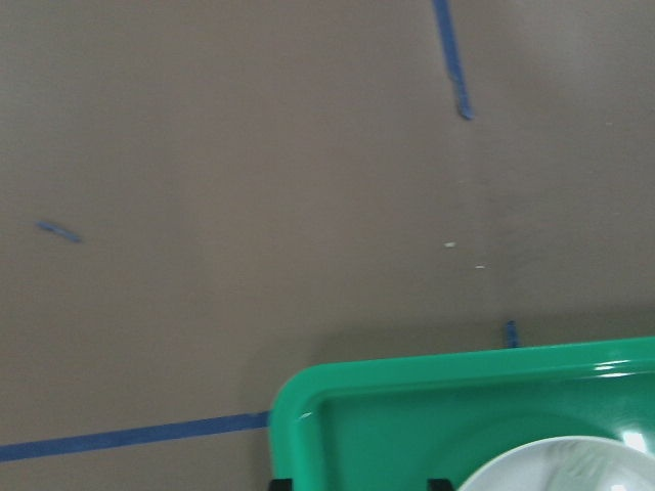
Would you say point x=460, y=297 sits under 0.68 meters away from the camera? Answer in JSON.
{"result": true}

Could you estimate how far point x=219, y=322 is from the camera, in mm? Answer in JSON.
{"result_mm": 312}

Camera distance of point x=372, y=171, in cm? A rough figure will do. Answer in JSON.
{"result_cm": 32}

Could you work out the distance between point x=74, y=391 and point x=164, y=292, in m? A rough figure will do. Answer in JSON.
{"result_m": 0.09}

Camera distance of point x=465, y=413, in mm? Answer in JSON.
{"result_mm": 304}

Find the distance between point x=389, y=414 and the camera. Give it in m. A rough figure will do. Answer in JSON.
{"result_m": 0.30}

